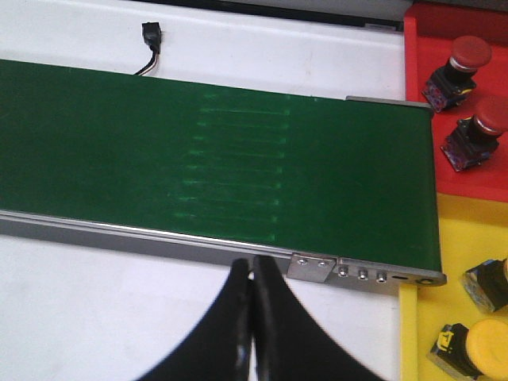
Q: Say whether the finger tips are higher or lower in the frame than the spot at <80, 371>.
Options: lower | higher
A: higher
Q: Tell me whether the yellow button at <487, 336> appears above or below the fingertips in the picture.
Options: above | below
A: below
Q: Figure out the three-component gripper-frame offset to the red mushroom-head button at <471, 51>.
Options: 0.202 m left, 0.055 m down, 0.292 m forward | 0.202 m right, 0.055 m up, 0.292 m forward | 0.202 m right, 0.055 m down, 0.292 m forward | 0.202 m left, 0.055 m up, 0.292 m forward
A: 0.202 m right, 0.055 m up, 0.292 m forward
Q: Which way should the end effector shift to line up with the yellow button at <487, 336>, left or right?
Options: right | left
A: right
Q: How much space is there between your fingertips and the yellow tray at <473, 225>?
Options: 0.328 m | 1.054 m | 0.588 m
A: 0.328 m
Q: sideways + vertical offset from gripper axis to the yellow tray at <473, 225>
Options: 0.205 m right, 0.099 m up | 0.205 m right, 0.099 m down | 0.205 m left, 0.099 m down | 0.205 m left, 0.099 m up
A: 0.205 m right, 0.099 m down
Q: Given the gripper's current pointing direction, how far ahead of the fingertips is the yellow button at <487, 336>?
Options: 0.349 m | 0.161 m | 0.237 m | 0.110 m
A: 0.110 m
